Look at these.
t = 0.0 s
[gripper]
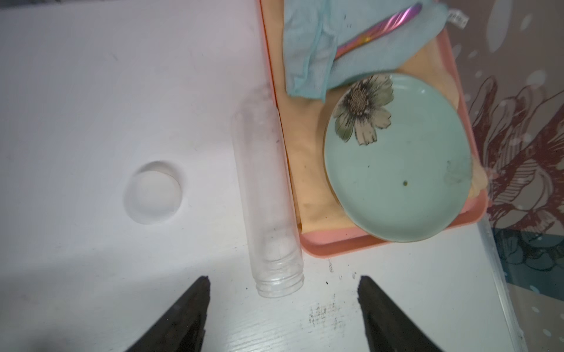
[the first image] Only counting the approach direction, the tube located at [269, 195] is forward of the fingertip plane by 14.9 cm.
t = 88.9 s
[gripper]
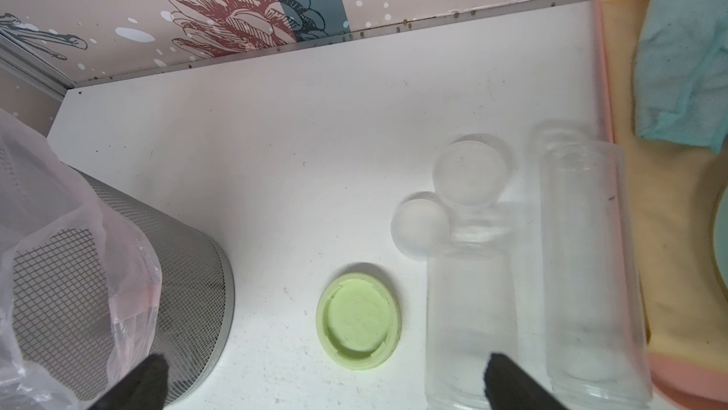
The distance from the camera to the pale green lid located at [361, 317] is 30.8 cm.
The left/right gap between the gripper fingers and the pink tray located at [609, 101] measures 25.9 cm to the right.
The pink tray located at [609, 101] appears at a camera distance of 29.4 cm.
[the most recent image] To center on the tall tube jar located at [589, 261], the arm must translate right.
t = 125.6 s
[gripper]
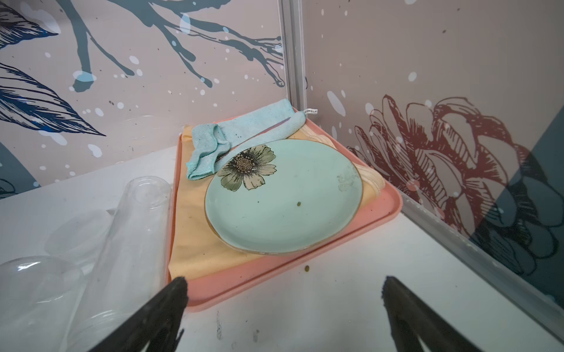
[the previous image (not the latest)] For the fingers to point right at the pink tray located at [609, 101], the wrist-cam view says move up.
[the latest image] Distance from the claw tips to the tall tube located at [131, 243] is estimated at 24.4 cm.
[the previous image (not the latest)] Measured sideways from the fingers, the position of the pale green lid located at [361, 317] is 3.4 cm to the right.
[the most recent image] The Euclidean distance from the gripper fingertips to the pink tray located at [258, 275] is 11.1 cm.
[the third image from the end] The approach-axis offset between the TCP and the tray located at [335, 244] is 12.1 cm.
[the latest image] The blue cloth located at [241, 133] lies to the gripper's left.
